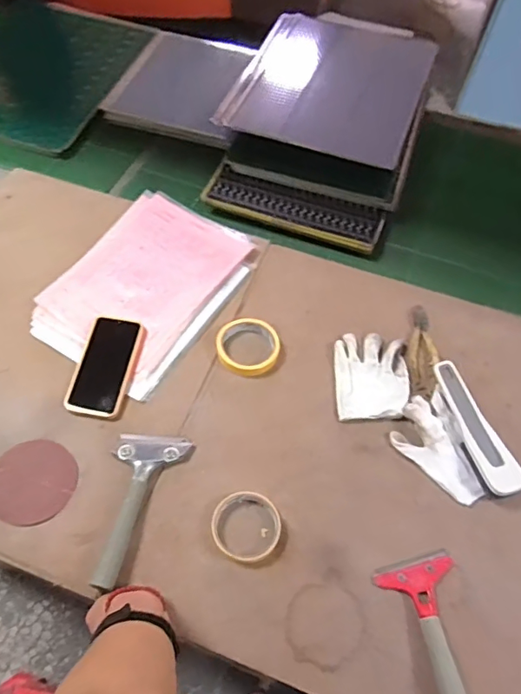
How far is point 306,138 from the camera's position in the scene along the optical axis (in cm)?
106.1

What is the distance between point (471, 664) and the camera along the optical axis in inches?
21.32

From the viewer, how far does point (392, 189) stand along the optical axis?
100.1 centimetres

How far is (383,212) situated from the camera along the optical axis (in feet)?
3.272

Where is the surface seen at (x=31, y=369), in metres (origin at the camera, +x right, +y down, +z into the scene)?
(-0.342, 0.036, 0.734)

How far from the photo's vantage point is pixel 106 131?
1.142 m

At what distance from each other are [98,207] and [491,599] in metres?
0.868

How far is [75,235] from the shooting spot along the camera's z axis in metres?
0.891

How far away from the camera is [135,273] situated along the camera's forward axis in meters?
0.838

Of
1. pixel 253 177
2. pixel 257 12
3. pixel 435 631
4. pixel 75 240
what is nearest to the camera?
pixel 435 631

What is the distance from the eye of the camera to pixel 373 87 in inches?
44.28

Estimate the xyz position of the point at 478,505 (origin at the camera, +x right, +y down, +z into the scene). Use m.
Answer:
(0.286, 0.211, 0.643)

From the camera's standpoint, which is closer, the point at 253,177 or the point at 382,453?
the point at 382,453

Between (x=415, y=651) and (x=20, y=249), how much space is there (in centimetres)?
85.2

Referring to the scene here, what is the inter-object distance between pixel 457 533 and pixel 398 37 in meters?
1.156

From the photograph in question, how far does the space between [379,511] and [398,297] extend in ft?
1.177

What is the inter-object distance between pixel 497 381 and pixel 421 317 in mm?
150

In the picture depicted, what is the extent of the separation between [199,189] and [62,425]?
1.785ft

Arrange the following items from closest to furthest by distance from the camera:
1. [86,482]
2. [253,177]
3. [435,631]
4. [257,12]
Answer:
[435,631] → [86,482] → [253,177] → [257,12]

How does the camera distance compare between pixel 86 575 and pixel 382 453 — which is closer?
pixel 86 575

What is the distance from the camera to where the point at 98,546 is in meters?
0.601

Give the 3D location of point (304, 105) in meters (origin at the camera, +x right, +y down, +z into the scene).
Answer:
(0.090, -0.497, 1.115)
